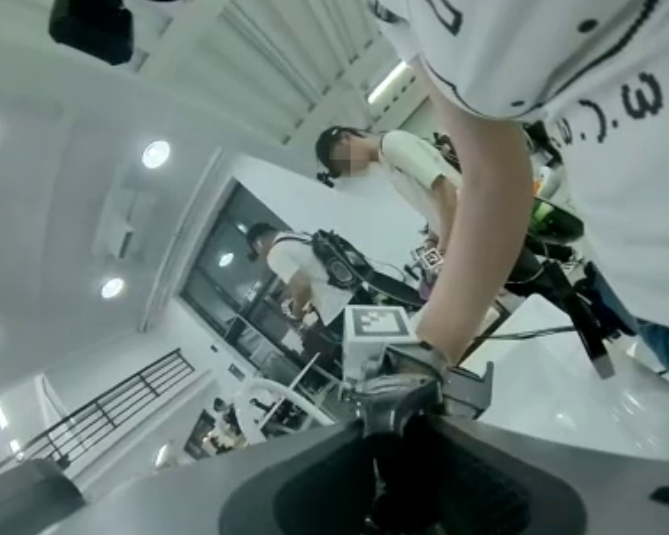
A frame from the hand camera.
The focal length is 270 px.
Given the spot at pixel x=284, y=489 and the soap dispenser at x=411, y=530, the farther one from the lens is the soap dispenser at x=411, y=530.
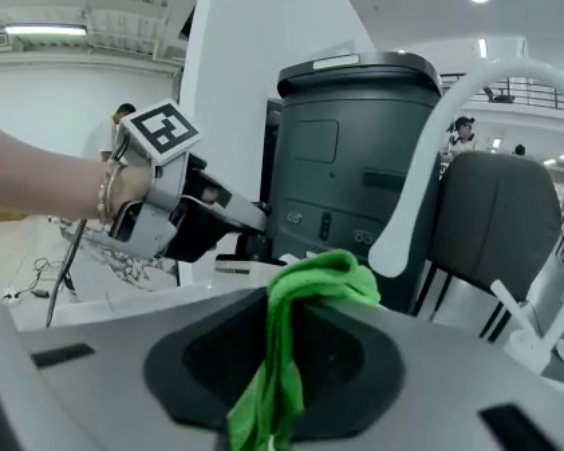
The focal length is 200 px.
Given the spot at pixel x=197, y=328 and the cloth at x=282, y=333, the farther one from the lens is the cloth at x=282, y=333.
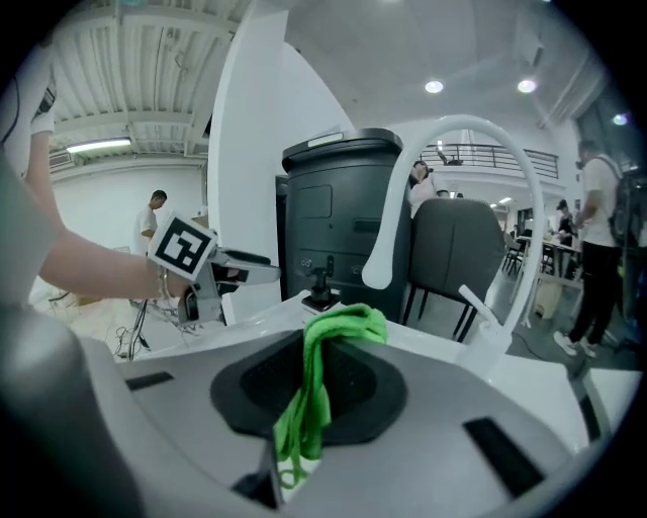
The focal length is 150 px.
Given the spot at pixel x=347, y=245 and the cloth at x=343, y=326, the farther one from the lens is the spot at pixel x=347, y=245.
